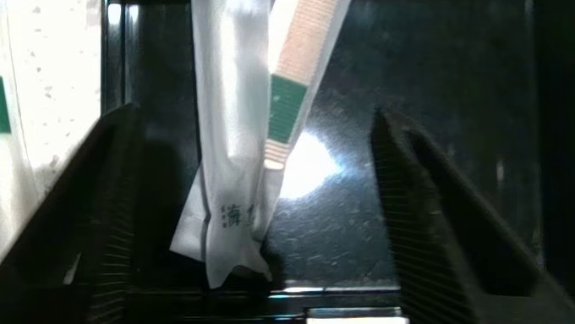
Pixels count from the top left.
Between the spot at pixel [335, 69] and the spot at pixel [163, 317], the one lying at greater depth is the spot at pixel [335, 69].
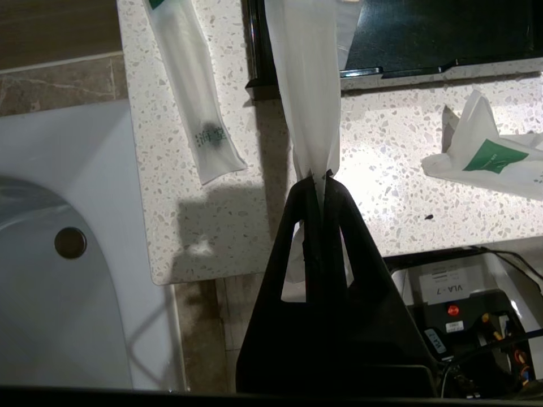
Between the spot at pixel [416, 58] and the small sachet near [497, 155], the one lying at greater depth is the spot at pixel [416, 58].
